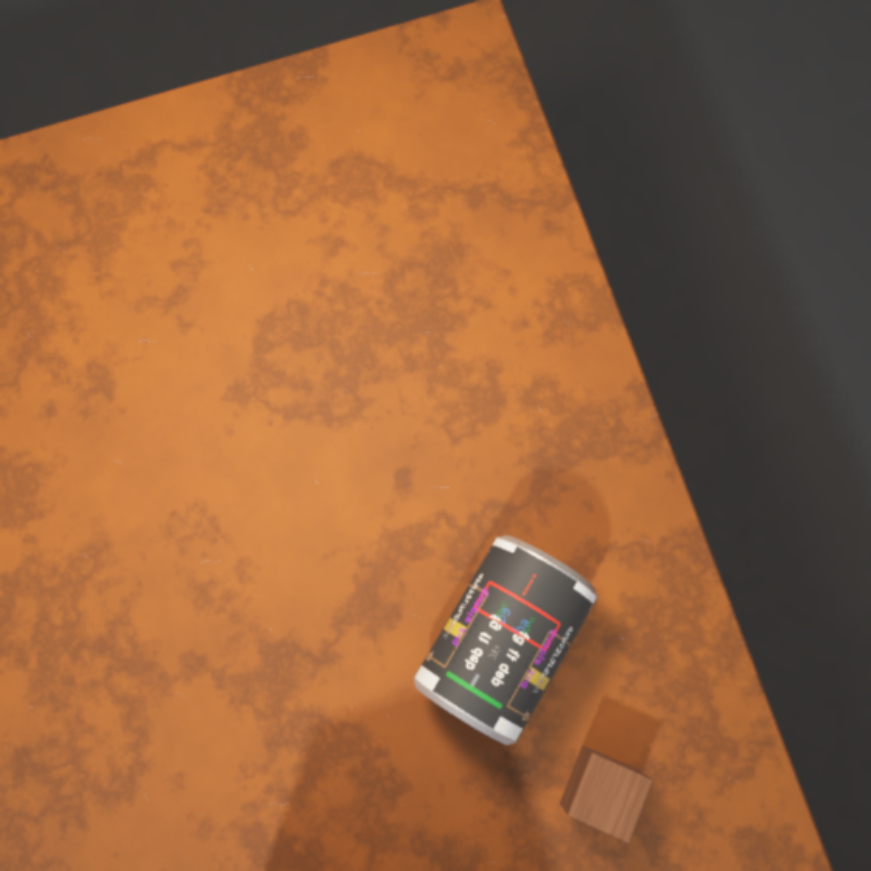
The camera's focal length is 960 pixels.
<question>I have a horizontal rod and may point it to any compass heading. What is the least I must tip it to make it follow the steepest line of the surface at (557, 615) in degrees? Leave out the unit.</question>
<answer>29</answer>
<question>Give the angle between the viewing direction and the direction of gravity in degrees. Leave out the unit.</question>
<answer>11</answer>
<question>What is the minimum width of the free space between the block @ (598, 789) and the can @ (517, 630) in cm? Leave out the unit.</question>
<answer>4.3</answer>
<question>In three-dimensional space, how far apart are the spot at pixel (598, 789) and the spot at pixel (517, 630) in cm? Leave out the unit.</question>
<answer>11.3</answer>
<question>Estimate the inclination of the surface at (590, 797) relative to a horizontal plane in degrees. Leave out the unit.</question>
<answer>0</answer>
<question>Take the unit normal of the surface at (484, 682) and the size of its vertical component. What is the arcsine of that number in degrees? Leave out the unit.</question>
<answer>89</answer>
